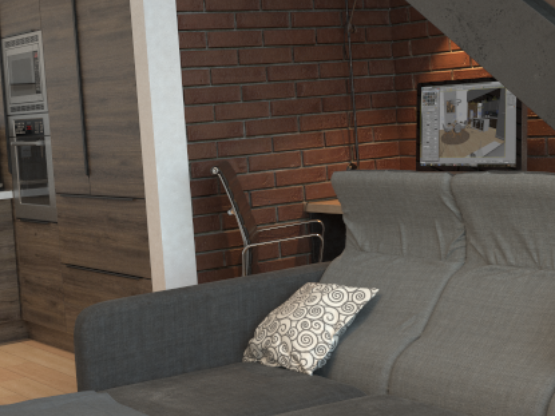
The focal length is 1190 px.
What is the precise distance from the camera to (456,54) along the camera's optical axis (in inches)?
218

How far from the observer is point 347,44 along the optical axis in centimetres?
580

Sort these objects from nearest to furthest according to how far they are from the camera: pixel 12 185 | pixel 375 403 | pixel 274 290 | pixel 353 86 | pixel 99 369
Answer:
1. pixel 375 403
2. pixel 99 369
3. pixel 274 290
4. pixel 353 86
5. pixel 12 185

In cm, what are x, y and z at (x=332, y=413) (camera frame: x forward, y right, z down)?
(317, 15, 54)

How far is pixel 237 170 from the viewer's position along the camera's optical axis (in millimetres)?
5490

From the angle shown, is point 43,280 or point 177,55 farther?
point 43,280

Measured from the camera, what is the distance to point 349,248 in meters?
4.18

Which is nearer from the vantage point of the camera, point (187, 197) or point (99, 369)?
point (99, 369)

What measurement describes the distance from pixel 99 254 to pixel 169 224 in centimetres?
70

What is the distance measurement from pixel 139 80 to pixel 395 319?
82.2 inches

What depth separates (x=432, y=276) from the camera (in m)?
3.70

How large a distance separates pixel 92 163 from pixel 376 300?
2.39 metres

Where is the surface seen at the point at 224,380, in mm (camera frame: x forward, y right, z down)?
(3657, -159, 521)

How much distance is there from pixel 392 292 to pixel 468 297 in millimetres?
356

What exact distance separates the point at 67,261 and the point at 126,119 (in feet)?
3.56

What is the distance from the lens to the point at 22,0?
21.0ft

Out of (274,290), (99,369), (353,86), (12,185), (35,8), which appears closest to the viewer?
(99,369)

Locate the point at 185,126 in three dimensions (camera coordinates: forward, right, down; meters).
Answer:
(5.35, -0.41, -0.37)

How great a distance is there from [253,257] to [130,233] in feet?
2.56

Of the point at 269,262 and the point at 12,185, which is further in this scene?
the point at 12,185

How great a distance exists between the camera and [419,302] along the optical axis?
12.0ft

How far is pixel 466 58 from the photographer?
5.49 meters

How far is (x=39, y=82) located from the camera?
630 cm
